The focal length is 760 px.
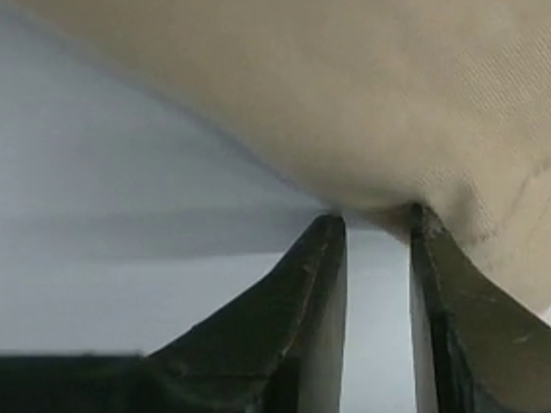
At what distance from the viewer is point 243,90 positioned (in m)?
0.12

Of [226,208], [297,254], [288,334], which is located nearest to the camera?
[288,334]

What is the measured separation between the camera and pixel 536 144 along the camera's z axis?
13.5cm

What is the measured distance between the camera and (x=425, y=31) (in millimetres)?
121

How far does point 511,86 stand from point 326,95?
33mm

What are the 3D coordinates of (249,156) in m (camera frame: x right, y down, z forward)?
(-0.004, -0.009, 0.136)

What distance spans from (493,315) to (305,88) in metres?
0.05

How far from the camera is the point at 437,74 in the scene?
125 mm

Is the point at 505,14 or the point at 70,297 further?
the point at 70,297

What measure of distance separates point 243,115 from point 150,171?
0.02 metres

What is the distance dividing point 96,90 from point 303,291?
5.1 cm

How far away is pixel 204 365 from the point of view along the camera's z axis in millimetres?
78

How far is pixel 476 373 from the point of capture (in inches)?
2.83

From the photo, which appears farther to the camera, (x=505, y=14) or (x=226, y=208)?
(x=226, y=208)

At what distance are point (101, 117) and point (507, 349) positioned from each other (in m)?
0.08

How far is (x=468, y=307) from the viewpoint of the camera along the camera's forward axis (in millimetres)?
94

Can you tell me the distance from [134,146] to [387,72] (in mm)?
45

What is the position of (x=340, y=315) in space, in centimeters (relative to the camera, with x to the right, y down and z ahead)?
(1.1, 1.7, 12.4)

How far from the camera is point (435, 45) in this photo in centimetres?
12.2

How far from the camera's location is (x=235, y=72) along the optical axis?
0.402 ft

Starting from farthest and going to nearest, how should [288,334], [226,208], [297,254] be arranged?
[226,208] → [297,254] → [288,334]

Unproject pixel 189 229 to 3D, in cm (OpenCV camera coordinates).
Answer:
(-1.6, 0.4, 14.6)

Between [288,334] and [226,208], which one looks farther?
[226,208]
